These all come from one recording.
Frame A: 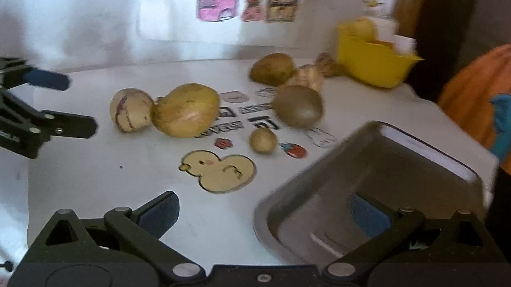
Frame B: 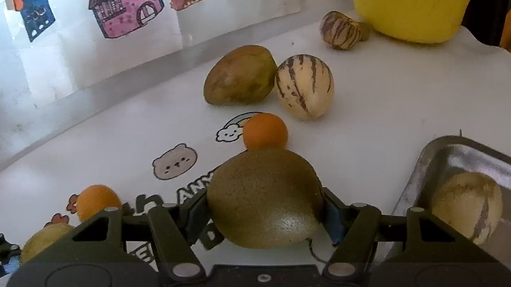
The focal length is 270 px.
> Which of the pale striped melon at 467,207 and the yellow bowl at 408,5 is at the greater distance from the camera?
yellow bowl
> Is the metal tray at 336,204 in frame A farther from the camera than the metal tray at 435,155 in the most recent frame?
Yes.
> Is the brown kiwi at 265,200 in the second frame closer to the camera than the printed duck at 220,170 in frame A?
Yes.
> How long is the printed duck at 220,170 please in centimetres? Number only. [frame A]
7.1
